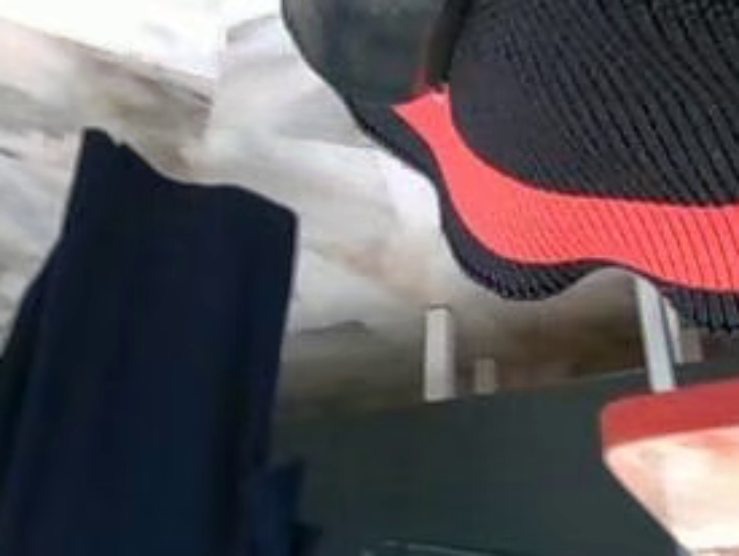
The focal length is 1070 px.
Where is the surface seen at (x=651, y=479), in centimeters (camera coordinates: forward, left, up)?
(44.4, -11.6, -8.2)

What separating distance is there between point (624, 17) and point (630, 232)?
0.73 inches

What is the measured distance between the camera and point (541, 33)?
0.065m

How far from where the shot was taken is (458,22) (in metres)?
0.069

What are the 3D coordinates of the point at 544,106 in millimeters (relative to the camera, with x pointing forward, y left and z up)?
(69, -11, 11)

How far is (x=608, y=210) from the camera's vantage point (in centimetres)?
7.3

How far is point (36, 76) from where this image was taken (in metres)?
1.409

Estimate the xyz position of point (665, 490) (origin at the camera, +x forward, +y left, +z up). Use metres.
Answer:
(0.448, -0.123, -0.088)

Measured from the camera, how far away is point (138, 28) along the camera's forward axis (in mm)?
1316

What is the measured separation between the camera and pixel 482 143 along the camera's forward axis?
74mm

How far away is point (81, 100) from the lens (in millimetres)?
1454

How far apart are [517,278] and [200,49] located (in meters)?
1.301

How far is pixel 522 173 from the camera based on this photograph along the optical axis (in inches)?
2.88

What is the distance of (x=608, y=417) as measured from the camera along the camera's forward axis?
440 mm
